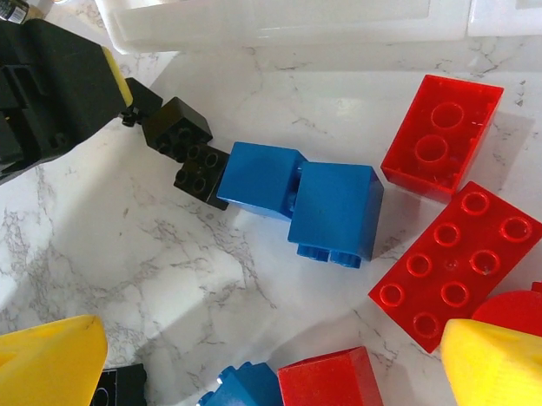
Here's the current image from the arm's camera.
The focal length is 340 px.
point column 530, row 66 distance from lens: 15.5 cm.
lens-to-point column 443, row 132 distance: 14.5 cm.
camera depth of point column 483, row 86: 13.9 cm.
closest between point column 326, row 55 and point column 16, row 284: Point column 326, row 55.
